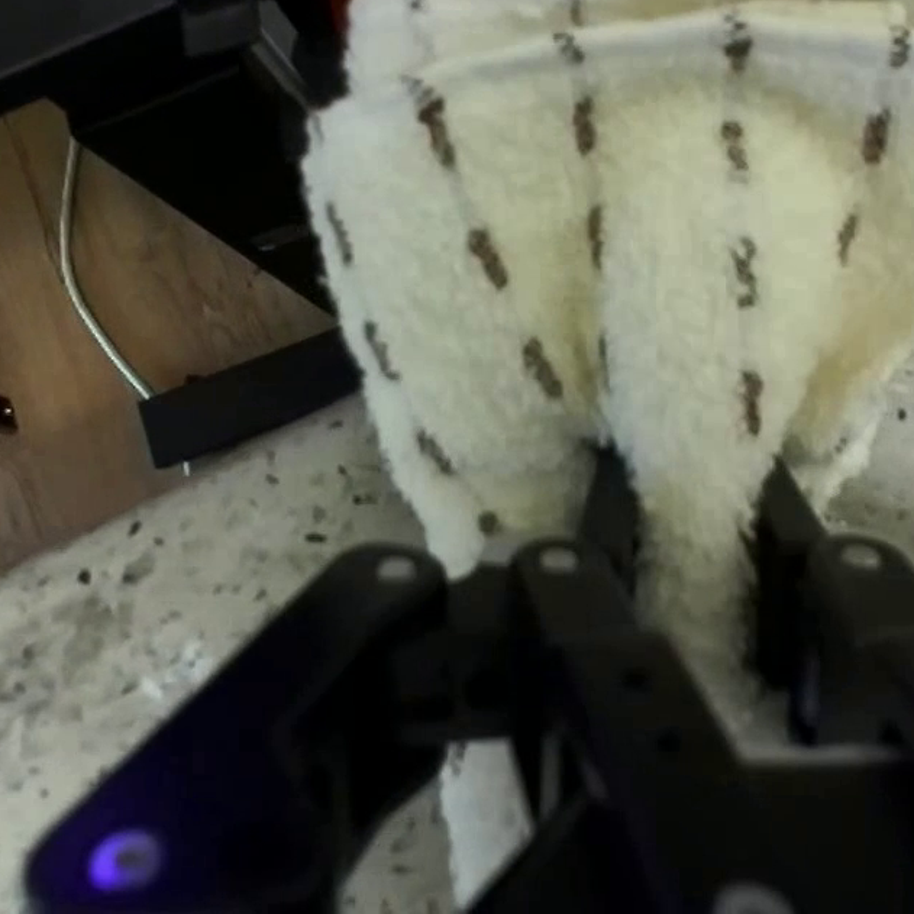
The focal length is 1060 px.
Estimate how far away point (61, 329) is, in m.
1.18
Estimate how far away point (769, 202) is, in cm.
14.2
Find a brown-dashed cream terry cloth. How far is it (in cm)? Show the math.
Location: (674, 162)
Edges: (349, 39), (901, 360)
Apparent span = sqrt((901 - 349)^2 + (360 - 39)^2) = 639 px
Actual span: about 9.0 cm
Depth = focal length * actual span / apparent span = 1060 * 9.0 / 639 = 14.9 cm
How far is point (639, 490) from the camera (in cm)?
14.5
